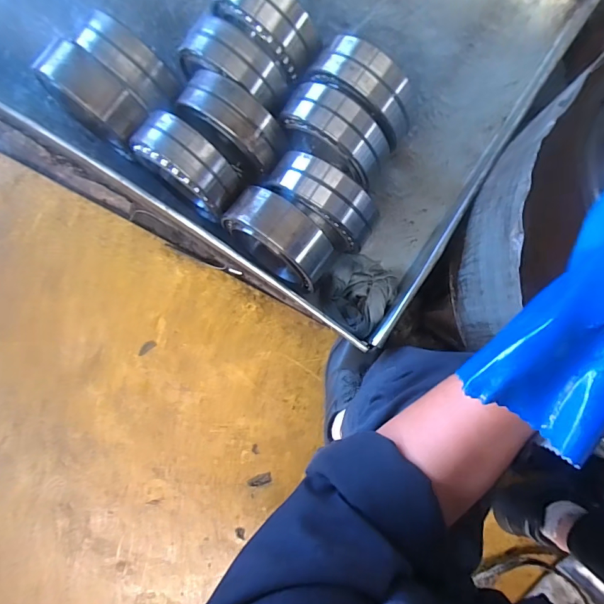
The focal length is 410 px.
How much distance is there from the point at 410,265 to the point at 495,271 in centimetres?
20.3

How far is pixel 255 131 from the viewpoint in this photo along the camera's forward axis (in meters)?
0.573

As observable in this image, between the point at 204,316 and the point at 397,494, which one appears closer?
the point at 397,494

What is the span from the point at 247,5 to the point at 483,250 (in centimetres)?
46.2

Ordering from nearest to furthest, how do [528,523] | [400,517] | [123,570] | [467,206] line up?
[400,517]
[467,206]
[528,523]
[123,570]

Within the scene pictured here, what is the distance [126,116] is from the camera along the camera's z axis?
590 millimetres

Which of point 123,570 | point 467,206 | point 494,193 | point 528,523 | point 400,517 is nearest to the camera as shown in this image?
point 400,517

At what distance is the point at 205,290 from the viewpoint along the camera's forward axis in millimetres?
808

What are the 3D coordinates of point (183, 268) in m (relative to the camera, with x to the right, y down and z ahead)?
(-0.237, -0.065, 0.811)

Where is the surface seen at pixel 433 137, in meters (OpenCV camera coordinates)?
(0.224, -0.279, 0.712)

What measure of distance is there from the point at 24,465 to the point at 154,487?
0.270 metres

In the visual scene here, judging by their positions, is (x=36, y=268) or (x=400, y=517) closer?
(x=400, y=517)

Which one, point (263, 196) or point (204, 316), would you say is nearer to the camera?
point (263, 196)

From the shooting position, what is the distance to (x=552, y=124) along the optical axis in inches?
18.20

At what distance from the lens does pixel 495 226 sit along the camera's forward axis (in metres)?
0.503

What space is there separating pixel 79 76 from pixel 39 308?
474 millimetres

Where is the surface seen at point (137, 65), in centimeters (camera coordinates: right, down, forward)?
(-22.8, -32.7, 57.3)

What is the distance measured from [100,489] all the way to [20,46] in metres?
0.831

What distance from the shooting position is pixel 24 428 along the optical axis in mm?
797

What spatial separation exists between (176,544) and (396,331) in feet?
1.978

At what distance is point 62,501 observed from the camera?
2.578 ft

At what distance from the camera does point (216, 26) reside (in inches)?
22.73

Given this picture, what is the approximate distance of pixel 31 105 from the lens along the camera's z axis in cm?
71.2
